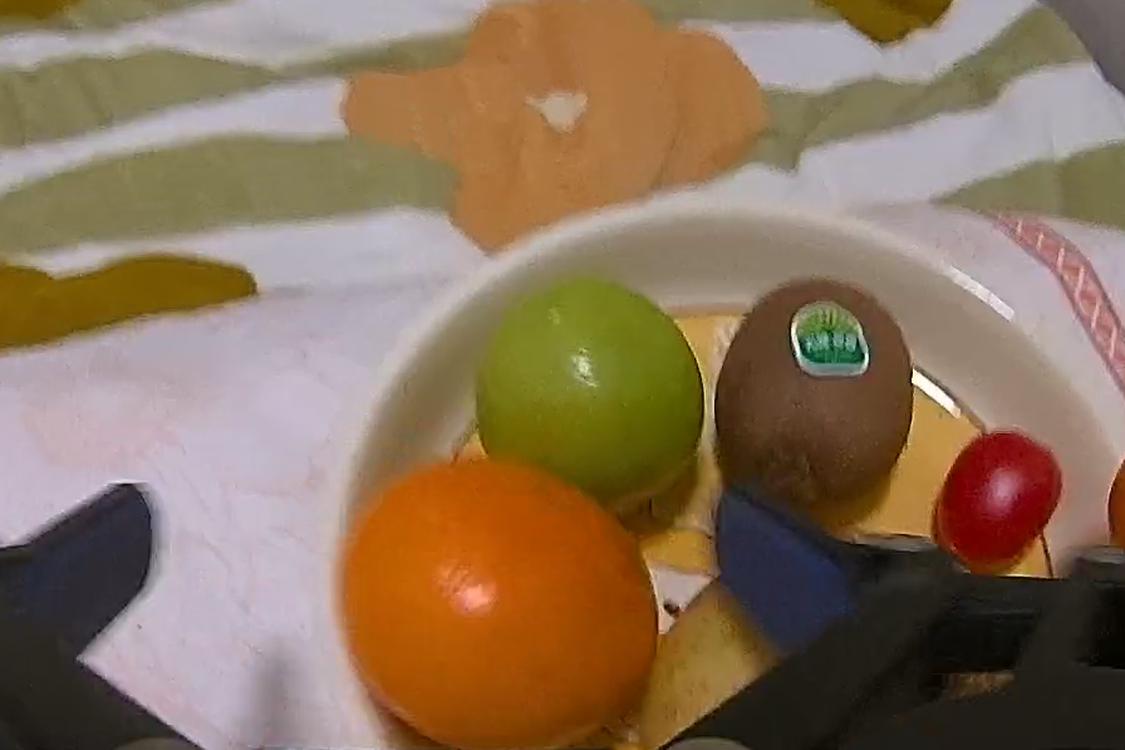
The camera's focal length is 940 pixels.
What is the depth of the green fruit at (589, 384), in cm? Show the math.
Physical size ~ 5.2 cm
Opposite edges: (489, 341), (701, 433)
Size in pixels = sqrt((701 - 489)**2 + (433 - 341)**2) = 231 px
Depth = focal length * physical size / size in pixels = 940 * 5.2 / 231 = 21.2 cm
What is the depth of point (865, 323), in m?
0.21
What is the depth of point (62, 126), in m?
0.63
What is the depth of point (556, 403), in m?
0.20
